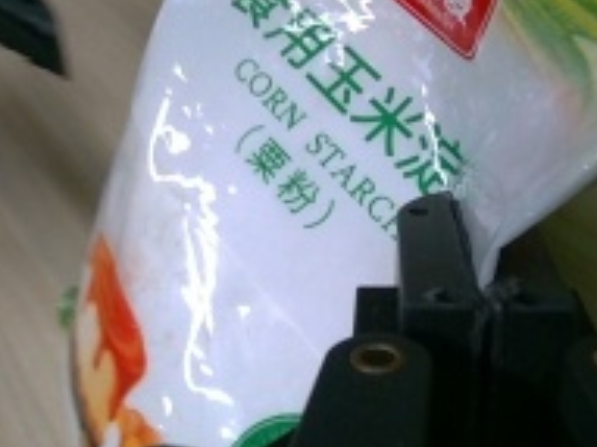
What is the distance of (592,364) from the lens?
0.065m

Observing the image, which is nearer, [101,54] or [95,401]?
[95,401]

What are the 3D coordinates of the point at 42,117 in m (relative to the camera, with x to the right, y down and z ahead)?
(-0.096, -0.041, 0.272)

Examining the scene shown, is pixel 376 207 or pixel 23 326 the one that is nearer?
pixel 376 207

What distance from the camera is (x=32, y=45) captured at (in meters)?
0.178

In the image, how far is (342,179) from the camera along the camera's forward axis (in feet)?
0.323

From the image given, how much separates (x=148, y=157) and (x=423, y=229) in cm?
5.3

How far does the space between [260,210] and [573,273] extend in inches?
3.70

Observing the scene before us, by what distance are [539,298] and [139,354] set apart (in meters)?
0.063

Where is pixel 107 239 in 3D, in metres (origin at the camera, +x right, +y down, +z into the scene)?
(-0.034, 0.003, 0.128)

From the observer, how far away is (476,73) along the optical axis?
9.0 centimetres

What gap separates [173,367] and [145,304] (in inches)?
0.51

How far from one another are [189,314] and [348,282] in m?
0.025

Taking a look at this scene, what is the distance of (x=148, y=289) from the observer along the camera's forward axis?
111 mm

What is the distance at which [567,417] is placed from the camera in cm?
6.5

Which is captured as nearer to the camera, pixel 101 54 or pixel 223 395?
pixel 223 395

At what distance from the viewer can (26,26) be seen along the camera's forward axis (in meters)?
0.174

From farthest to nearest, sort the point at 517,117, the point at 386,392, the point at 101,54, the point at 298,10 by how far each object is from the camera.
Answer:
the point at 101,54 > the point at 298,10 > the point at 517,117 > the point at 386,392

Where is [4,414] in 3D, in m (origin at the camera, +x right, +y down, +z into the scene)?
(-0.088, 0.058, 0.222)

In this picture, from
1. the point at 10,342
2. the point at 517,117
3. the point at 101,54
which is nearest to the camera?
the point at 517,117

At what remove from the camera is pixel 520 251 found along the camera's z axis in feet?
0.278

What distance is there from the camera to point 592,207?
0.164 m

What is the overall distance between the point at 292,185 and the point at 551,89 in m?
0.040
